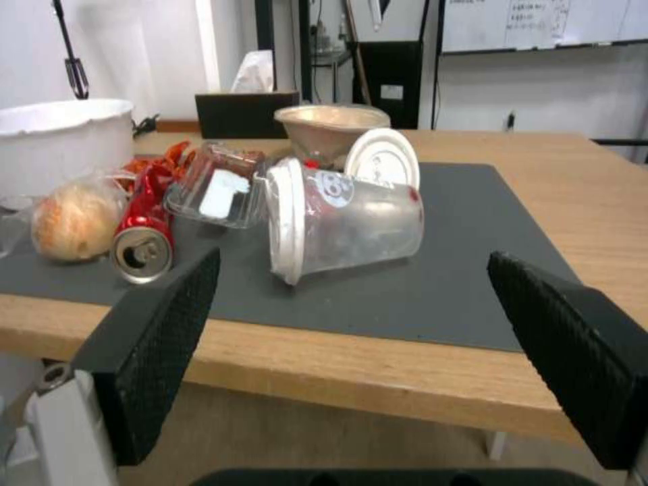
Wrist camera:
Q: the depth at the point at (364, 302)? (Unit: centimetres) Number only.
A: 27.9
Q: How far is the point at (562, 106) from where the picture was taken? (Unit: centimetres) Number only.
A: 254.0
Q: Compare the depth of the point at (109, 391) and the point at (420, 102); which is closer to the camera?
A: point at (109, 391)
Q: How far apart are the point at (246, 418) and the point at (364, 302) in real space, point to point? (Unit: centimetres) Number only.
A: 96.7
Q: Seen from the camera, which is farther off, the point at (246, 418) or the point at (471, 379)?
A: point at (246, 418)
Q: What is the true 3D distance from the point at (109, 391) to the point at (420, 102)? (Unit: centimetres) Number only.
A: 291.0
